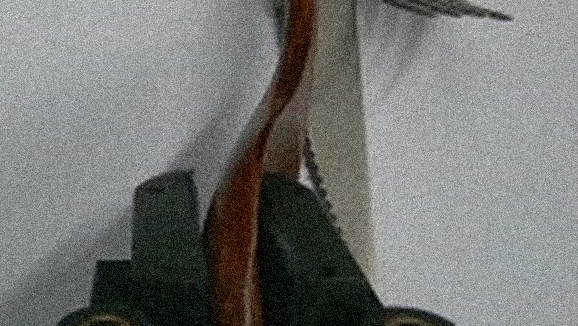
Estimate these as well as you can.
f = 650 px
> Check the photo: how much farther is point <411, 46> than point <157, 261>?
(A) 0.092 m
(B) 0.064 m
(A)
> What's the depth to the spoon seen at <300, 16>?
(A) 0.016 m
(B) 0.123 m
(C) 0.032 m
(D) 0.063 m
(B)
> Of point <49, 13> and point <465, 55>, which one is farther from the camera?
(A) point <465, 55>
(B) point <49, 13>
(A)
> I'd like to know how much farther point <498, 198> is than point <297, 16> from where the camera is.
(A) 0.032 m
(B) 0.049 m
(A)
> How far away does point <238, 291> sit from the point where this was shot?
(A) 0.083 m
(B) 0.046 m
(A)
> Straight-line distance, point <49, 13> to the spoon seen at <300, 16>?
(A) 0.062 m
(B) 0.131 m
(A)
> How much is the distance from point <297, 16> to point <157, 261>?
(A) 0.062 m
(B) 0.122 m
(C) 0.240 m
(A)
